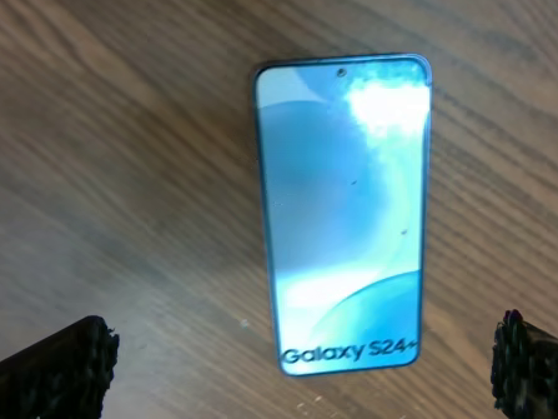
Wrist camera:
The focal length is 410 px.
The true width of the phone located at <341, 108> is 7.5 centimetres.
